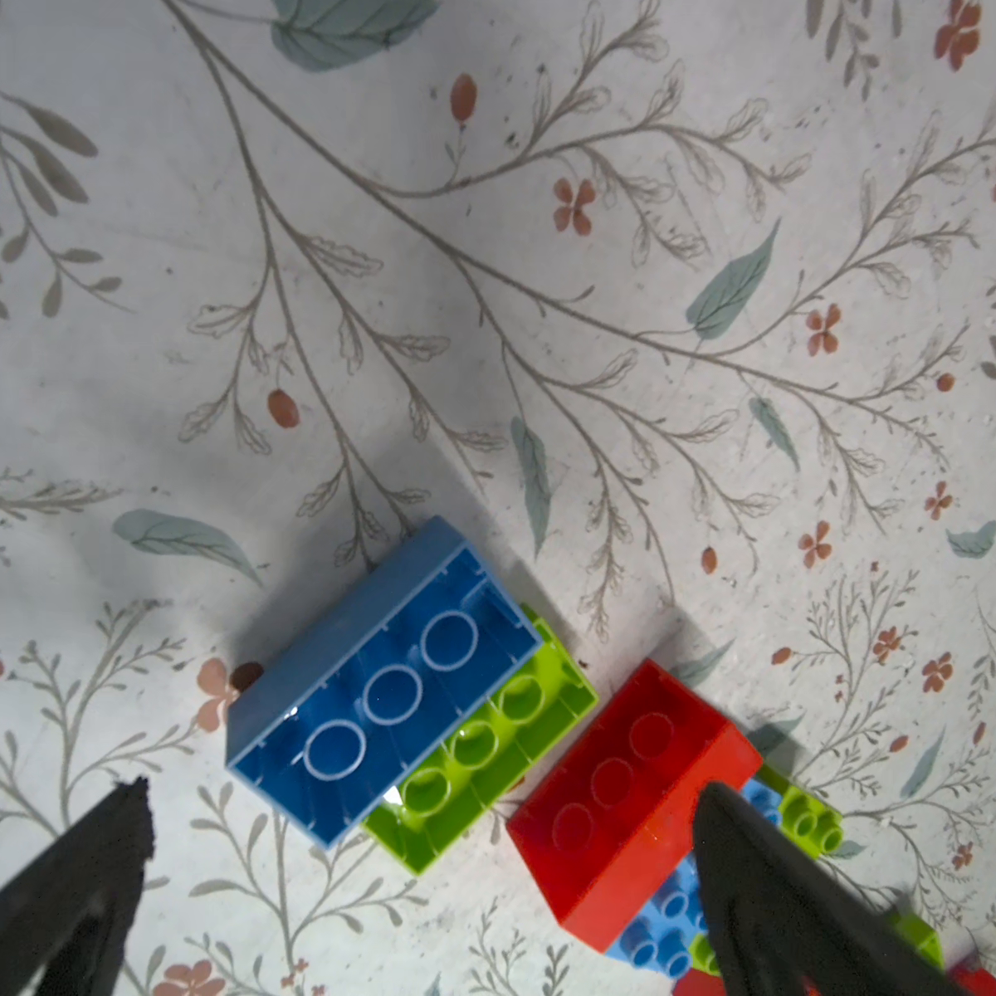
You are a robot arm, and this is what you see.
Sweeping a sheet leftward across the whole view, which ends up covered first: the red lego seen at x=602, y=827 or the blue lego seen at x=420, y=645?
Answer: the red lego
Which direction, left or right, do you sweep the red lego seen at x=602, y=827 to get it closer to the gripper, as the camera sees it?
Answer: left
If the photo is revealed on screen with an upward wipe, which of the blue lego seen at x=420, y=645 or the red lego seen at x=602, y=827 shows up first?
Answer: the red lego
